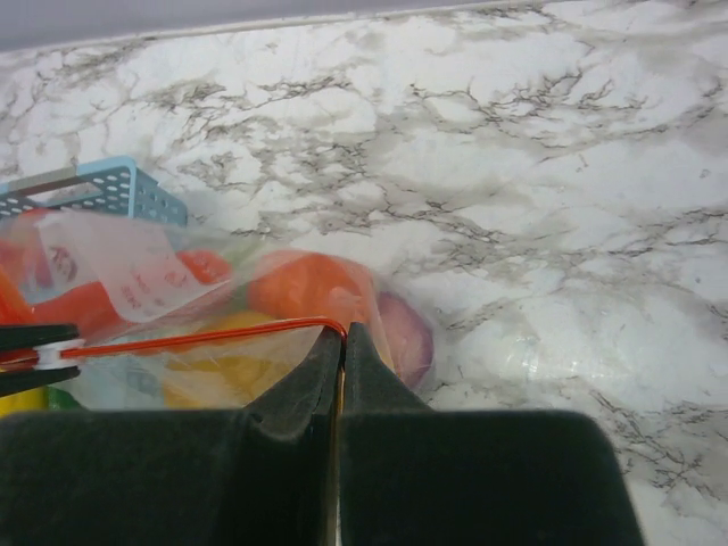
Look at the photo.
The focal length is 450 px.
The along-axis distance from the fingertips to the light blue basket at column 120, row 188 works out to 25.4 centimeters.
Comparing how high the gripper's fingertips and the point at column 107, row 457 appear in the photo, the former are higher.
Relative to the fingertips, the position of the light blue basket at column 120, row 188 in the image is higher.
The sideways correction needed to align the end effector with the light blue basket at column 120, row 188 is 22.6 centimeters to the left.
